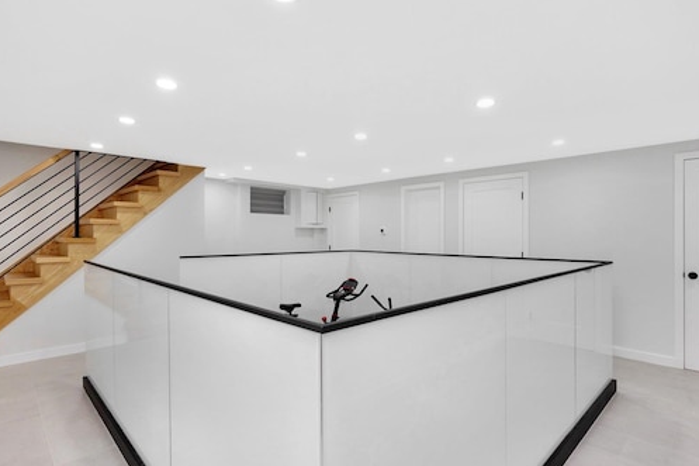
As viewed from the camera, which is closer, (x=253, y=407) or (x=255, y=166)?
(x=253, y=407)

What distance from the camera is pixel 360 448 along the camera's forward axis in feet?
3.39

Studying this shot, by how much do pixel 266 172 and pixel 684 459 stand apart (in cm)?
548

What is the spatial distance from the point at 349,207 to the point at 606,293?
511 cm

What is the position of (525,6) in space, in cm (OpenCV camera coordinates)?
(76, -98, 164)

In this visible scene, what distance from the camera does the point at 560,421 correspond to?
223 centimetres

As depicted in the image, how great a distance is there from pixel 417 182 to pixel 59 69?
5.12m

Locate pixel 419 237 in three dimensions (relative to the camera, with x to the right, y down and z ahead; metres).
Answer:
(1.22, 0.09, 6.42)

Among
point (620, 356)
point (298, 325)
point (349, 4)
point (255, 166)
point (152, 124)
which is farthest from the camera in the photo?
point (255, 166)

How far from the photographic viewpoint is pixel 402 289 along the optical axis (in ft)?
15.6

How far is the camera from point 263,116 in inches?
124

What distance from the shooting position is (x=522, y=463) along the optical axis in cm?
179

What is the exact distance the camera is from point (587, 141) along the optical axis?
3.92 metres

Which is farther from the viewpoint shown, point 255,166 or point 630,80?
point 255,166

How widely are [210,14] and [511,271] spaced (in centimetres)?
336

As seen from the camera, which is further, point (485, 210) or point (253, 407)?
point (485, 210)

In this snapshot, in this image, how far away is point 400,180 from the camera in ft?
22.0

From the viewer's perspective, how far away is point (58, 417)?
2692mm

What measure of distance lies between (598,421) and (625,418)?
0.24 m

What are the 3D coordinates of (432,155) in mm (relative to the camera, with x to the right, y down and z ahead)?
(1043, -968, 4681)

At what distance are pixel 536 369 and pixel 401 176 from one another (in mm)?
4728

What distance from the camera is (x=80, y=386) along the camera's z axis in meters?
3.28

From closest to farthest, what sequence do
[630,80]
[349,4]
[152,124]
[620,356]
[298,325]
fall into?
[298,325], [349,4], [630,80], [152,124], [620,356]
